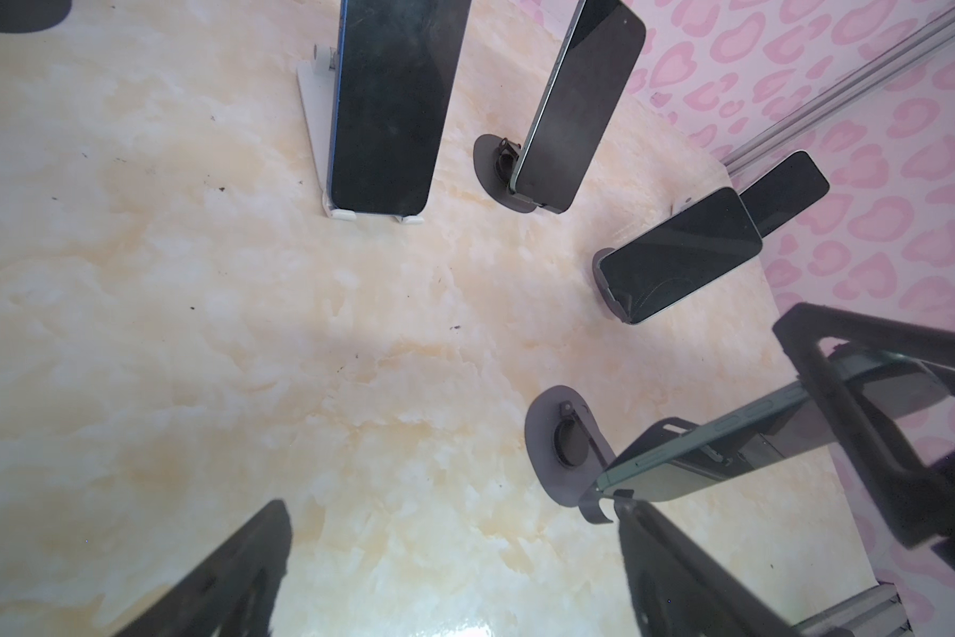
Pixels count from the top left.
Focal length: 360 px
Which way should a virtual pan shift the view, right or left, so that the white stand at pixel (317, 74) drifts toward the centre?
Left
Sorting detections by x descending, would the white stand at pixel (317, 74) come after or before an object sitting exactly at the image centre?
After
